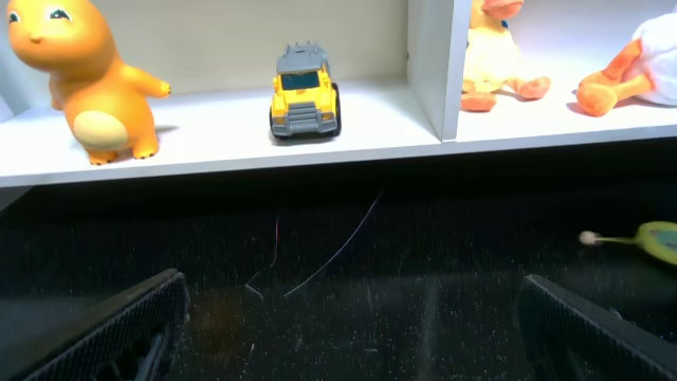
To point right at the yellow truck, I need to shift 36 millimetres to the left and 9 millimetres up.
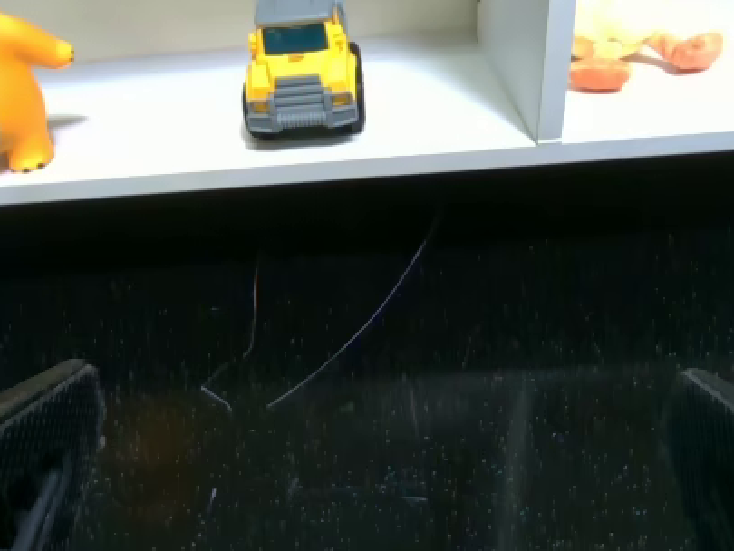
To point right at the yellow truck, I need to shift 36 millimetres to the left and 7 millimetres up.
